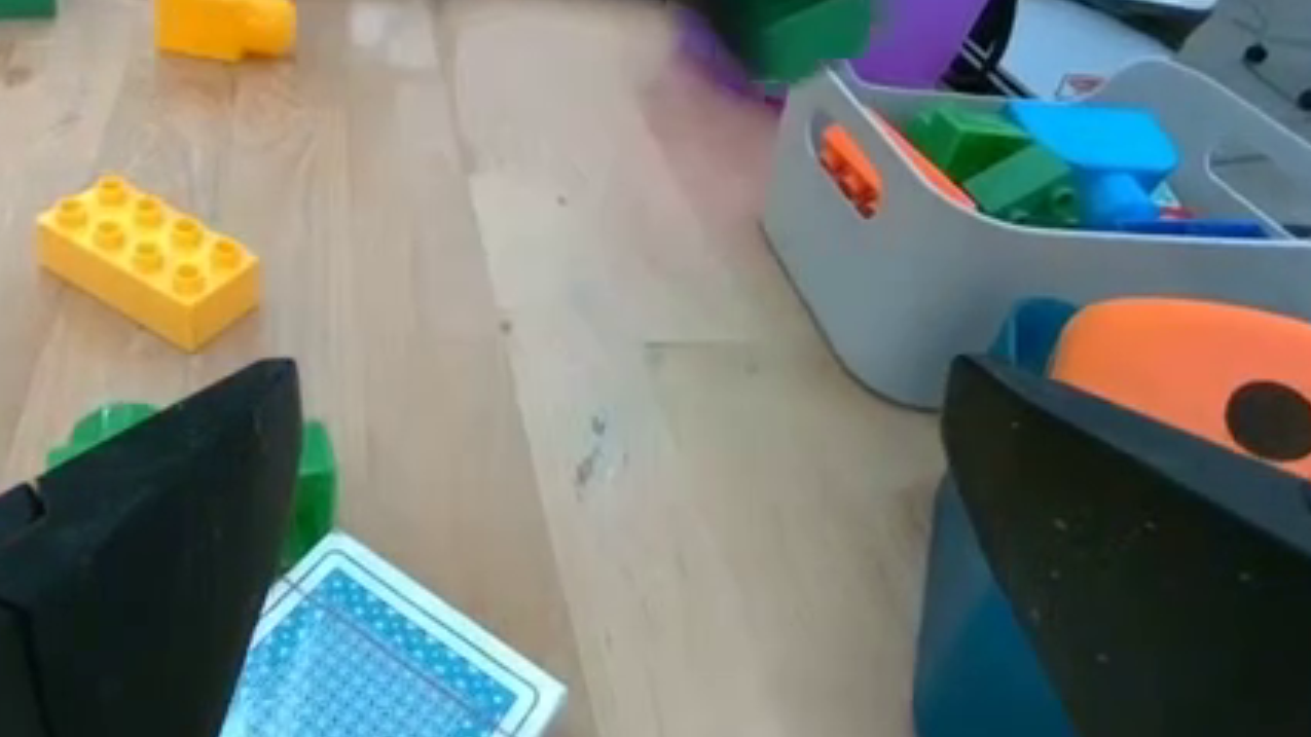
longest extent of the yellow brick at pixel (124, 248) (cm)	7
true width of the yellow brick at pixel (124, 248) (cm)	4
